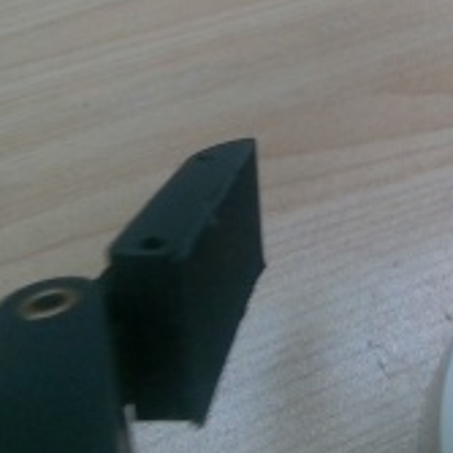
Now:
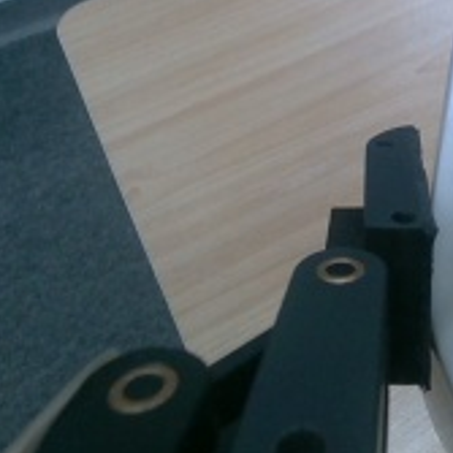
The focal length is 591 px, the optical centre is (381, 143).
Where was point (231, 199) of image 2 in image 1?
[32, 113]
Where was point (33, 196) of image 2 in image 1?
hidden
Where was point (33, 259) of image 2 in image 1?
out of view
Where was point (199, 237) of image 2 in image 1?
out of view
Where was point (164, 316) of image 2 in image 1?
hidden
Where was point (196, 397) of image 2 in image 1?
on the gripper
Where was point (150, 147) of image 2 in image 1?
out of view
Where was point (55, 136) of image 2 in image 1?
out of view
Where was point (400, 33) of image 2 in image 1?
out of view
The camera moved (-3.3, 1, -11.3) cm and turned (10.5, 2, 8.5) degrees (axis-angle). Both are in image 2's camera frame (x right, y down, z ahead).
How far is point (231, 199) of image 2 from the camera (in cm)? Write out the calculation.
Same point in image 1: (32, 113)
Lens distortion: small
Without the rotation = (32, 113) rotated by (-10.5, -2, -8.5) degrees = (5, 278)
Parallax in x = 5 − 231 = -226 px
Pixels from centre = 5 − 381 = -376 px
Depth = (focal length × move right − pixels from centre × move ahead) / parallax = (591 × (-3.3) − (-376) × (-11.3)) / (-226) = (-1950.3 − 4248.8) / (-226) = -6199.1 / (-226) = 27.4 cm
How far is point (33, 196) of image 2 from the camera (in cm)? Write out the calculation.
Same point in image 1: hidden, so can't triangulate
Depth ≈ 102.1 cm
